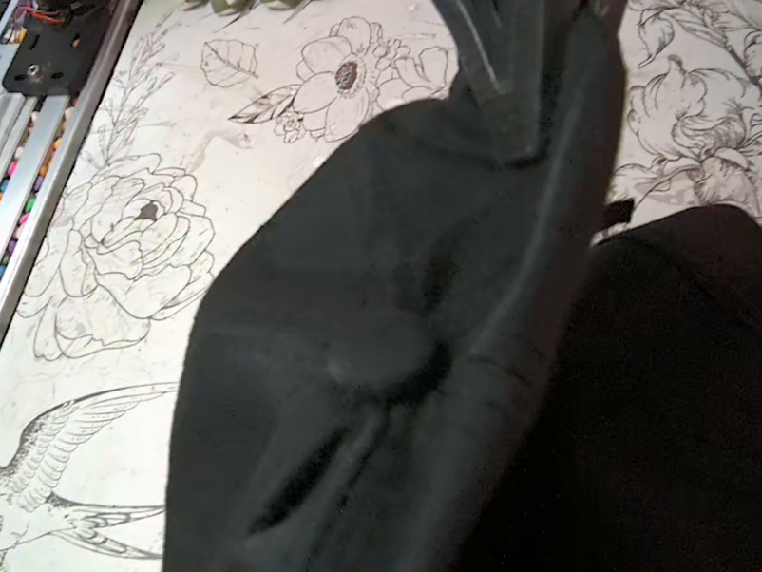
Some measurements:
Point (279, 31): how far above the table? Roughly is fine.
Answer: Relative to the table, the height of point (279, 31) is 0 in.
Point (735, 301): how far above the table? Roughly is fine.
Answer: Point (735, 301) is 4 in above the table.
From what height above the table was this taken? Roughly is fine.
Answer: The lens's height over the table is 12 in.
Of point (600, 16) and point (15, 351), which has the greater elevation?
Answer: The one that's higher is point (600, 16).
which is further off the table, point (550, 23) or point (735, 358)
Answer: The one that's higher is point (550, 23).
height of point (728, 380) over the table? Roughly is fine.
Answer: Relative to the table, the height of point (728, 380) is 4 in.
